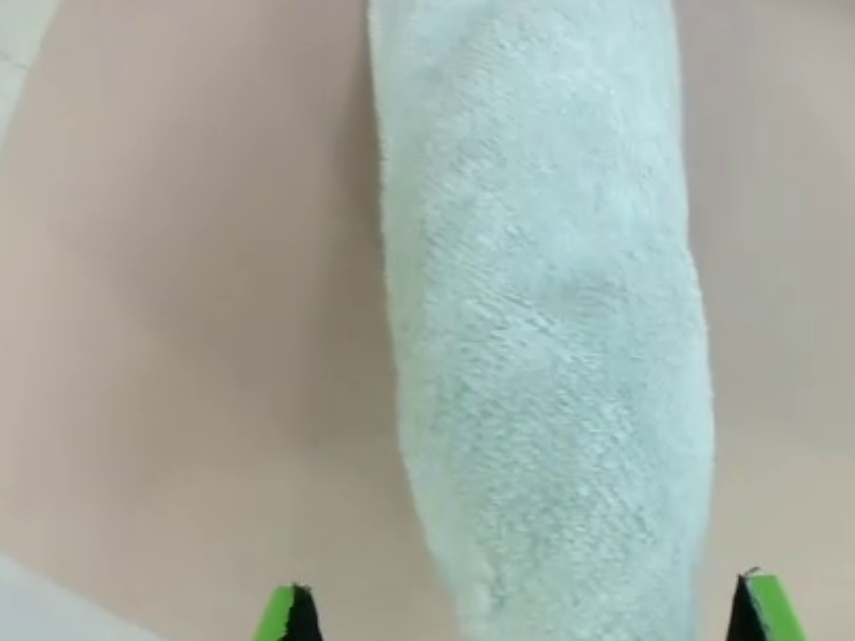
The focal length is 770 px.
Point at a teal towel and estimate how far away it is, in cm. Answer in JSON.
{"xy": [557, 428], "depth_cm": 13.1}
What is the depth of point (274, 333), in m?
0.263
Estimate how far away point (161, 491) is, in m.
0.285
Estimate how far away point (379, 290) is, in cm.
26.1
